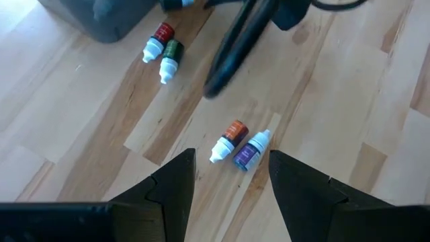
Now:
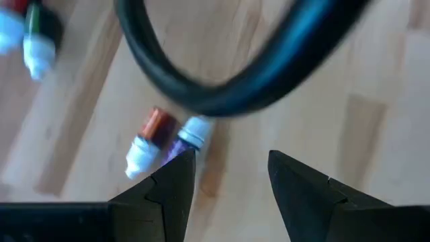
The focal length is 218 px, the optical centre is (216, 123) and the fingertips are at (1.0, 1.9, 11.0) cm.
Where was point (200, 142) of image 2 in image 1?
[261, 148]
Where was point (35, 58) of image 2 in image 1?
[168, 71]
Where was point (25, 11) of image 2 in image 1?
[165, 42]
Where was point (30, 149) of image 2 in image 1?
[146, 129]
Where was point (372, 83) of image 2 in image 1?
[379, 139]
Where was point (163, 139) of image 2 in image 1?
[238, 142]
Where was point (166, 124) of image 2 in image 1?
[243, 132]
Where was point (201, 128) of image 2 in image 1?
[263, 139]
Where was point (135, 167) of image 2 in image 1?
[218, 156]
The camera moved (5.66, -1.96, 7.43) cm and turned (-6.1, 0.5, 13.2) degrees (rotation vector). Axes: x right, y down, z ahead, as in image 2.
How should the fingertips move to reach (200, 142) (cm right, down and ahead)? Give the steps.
Match in image 1: (261, 148)
Lens distortion: small
Without the rotation = (261, 148) rotated by (6.1, -0.5, -13.2) degrees = (261, 114)
Parallax in x = 261 - 200 = 61 px
Pixels from centre = 261 - 216 = 45 px
Depth = (focal length * move right - pixels from centre * move ahead) / parallax = (218 * 5.66 - 45 * 7.43) / 61 = (1233.88 - 334.35) / 61 = 899.53 / 61 = 14.7 cm
Right of the camera = (x - centre x) * depth / focal length = (200 - 216) * 14.7 / 218 = -1.1 cm
Down from the camera = (y - centre y) * depth / focal length = (142 - 123) * 14.7 / 218 = 1.3 cm
Offset = (right, down, depth) - fingertips = (-1.1, 1.3, 14.7) - (1.0, 1.9, 11.0) = (-2.1, -0.6, 3.7) cm
Between the fingers? no
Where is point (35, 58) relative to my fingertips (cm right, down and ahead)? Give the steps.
Match in image 1: (168, 71)
Lens distortion: small
Without the rotation = (168, 71) rotated by (6.1, -0.5, -13.2) degrees = (151, 59)
Parallax in x = 151 - 35 = 116 px
Pixels from centre = 151 - 216 = -65 px
Depth = (focal length * move right - pixels from centre * move ahead) / parallax = (218 * 5.66 - (-65) * 7.43) / 116 = (1233.88 - (-482.95)) / 116 = 1716.83 / 116 = 14.8 cm
Right of the camera ~ -12.5 cm
Down from the camera ~ -4.4 cm
Offset = (right, down, depth) - fingertips = (-12.5, -4.4, 14.8) - (1.0, 1.9, 11.0) = (-13.5, -6.3, 3.8) cm
Between the fingers? no
